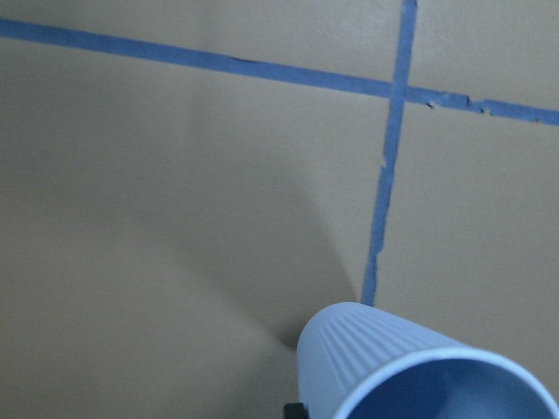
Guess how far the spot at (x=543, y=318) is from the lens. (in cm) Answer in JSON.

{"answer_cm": 27.9}

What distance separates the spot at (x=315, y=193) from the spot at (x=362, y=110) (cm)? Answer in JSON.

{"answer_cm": 5.9}

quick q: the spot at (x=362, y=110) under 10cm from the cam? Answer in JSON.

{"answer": false}

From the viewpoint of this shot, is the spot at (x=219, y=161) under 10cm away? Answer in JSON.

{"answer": false}

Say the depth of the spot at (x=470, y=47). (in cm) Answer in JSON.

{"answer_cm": 25.9}

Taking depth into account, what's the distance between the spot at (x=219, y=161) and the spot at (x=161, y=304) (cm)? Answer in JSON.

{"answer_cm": 9.2}

